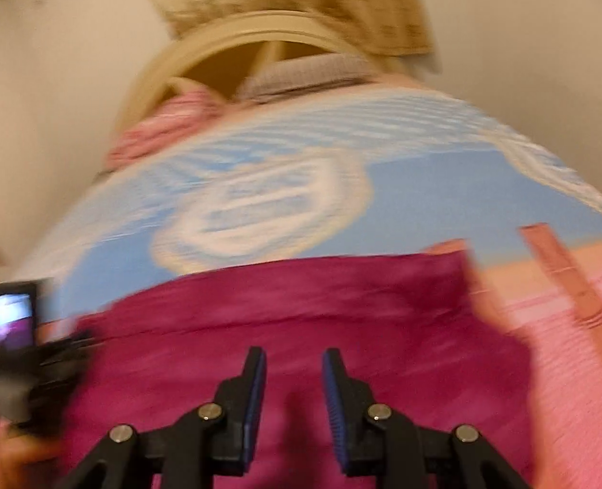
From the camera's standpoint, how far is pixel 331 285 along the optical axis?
221mm

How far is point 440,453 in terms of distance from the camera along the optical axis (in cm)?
5.6

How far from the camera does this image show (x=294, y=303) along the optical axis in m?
0.214

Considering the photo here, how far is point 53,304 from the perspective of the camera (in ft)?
1.358

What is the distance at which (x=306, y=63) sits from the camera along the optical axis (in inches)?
49.04

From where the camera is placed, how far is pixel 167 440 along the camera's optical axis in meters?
0.059

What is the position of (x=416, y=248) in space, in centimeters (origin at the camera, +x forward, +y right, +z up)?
(28.9, 11.9, -0.2)

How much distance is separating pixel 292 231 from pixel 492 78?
194.0 cm

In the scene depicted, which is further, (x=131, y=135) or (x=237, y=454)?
(x=131, y=135)

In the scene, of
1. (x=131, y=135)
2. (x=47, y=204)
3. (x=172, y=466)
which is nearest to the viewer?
(x=172, y=466)

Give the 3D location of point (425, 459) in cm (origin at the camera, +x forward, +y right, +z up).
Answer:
(5.5, 3.3, -5.3)

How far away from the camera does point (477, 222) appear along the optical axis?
0.295 metres

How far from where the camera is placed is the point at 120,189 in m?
0.872

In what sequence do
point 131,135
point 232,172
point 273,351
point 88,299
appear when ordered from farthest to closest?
point 131,135, point 232,172, point 88,299, point 273,351

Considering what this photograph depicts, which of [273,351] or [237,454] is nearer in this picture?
[237,454]

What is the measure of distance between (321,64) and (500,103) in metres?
1.250

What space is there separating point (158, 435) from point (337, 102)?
1057 mm

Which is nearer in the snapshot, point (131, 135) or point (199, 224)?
point (199, 224)

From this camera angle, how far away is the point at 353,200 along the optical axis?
15.43 inches

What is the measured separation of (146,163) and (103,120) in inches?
41.85

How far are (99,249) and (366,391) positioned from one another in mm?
634

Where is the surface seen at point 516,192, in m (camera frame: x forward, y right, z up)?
(0.323, 0.297, 0.082)

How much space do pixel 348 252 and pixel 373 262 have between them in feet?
0.283
